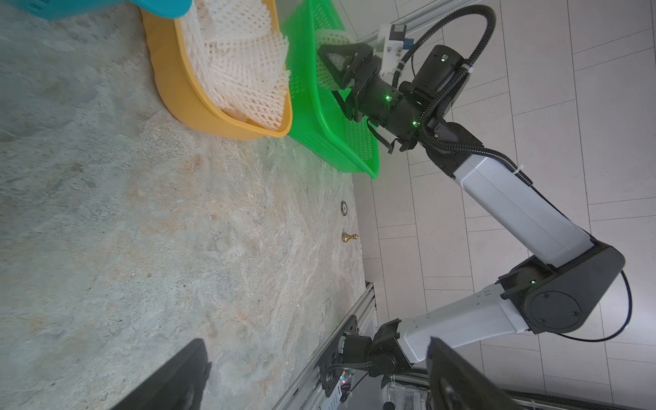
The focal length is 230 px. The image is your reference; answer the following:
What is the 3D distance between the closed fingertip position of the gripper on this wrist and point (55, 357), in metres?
0.186

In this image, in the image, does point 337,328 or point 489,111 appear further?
point 489,111

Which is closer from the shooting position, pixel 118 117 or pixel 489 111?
pixel 118 117

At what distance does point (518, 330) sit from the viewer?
34.3 cm

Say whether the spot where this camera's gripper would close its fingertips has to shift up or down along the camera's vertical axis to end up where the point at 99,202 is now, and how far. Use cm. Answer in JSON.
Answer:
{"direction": "up", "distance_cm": 6.0}

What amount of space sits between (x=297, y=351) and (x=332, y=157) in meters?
0.359

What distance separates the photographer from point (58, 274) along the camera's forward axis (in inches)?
6.12

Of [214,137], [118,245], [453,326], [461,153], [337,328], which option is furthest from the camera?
[337,328]

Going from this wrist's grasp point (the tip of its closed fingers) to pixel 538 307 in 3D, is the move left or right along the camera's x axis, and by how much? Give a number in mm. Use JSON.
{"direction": "right", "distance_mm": 305}

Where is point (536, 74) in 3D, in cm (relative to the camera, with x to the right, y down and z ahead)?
(52.4, -31.9, 55.2)

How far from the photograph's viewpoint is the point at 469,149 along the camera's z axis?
34.7 centimetres

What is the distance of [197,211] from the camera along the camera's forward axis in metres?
0.251

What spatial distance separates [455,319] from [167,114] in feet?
1.613

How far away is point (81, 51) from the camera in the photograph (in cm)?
17.9

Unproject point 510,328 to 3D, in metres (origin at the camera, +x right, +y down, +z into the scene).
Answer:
(0.295, 0.162, 0.350)

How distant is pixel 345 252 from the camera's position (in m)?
0.609

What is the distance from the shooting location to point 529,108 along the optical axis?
0.564 metres

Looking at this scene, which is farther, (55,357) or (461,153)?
(461,153)

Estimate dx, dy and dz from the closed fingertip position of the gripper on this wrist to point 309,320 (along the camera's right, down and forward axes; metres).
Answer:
(-0.017, 0.131, 0.326)

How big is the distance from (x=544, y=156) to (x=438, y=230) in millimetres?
292

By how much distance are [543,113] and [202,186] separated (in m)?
0.762

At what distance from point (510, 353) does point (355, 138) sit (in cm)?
70.2

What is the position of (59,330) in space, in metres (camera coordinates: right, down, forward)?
(-0.174, 0.072, 0.153)

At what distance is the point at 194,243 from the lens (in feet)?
0.798

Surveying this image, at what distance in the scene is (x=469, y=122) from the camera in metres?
0.623

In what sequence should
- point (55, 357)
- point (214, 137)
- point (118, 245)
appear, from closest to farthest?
point (55, 357) < point (118, 245) < point (214, 137)

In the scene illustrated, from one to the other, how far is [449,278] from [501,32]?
61.8cm
